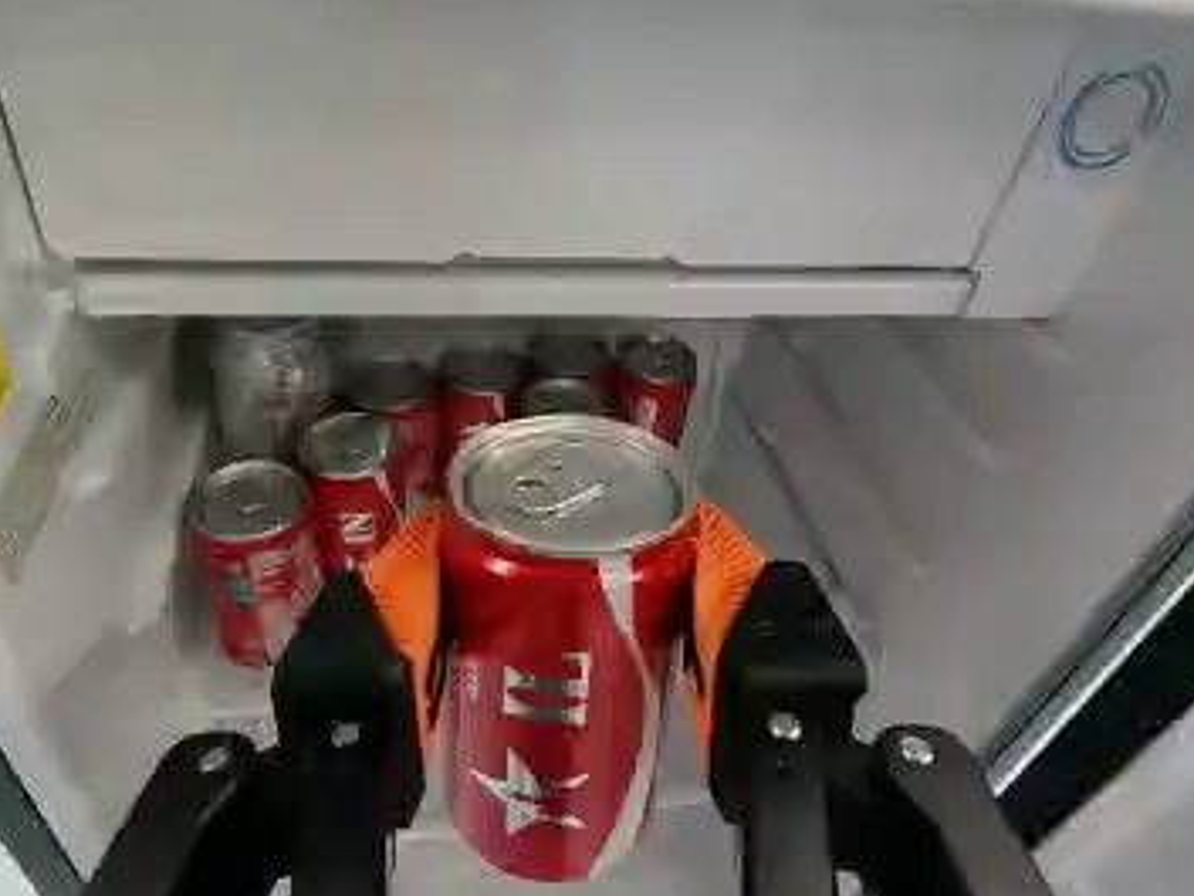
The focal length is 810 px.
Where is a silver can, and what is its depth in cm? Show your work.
Position in the image: (268, 360)
Edges: (214, 388), (329, 388)
Apparent size = 329 − 214 = 115 px
Actual size ≈ 5.8 cm
Depth = focal length × actual size ÷ apparent size = 810 × 5.8 ÷ 115 = 40.9 cm
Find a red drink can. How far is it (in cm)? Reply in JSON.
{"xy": [657, 370], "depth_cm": 51.3}
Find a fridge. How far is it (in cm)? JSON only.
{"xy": [1094, 241], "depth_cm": 32.2}
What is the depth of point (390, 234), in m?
0.263
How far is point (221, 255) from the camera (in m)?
0.256
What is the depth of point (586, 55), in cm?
23.3
